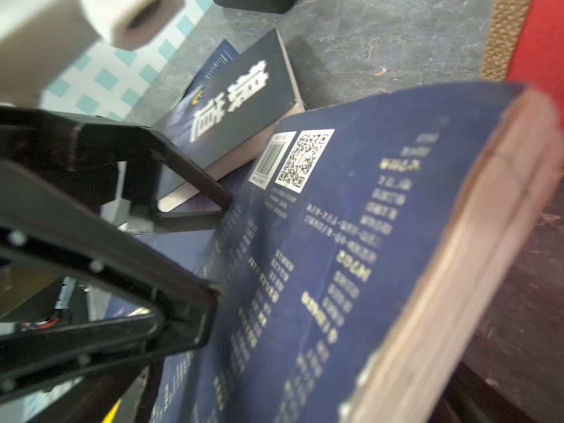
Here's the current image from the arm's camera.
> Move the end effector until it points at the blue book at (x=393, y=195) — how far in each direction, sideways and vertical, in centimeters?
2.8 cm to the right and 6.1 cm up
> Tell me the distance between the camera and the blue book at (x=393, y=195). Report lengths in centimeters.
~6.3 cm
